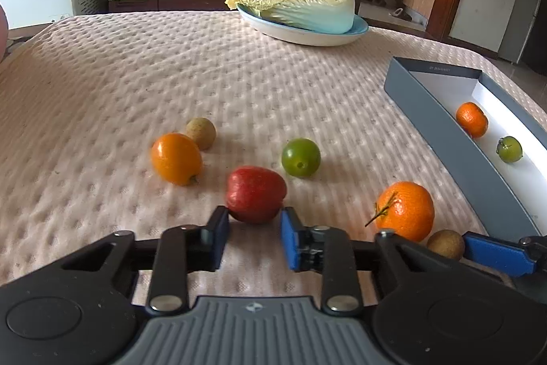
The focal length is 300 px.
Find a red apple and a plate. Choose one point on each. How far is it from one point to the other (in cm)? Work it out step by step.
Red apple: pixel (255, 195), depth ≈ 14.6 cm
Plate: pixel (277, 31), depth ≈ 36.5 cm
Gap across the image ≈ 17.3 cm
Depth gap = 36.5 - 14.6 = 21.9 cm
Straight-line distance = sqrt(gap across the image^2 + depth gap^2) = sqrt(17.3^2 + 21.9^2) = 27.9 cm
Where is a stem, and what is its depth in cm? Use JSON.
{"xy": [390, 203], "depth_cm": 15.6}
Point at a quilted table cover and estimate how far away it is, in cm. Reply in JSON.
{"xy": [43, 166], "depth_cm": 18.2}
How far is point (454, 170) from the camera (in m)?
0.214
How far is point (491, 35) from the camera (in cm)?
217.7
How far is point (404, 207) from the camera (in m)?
0.151
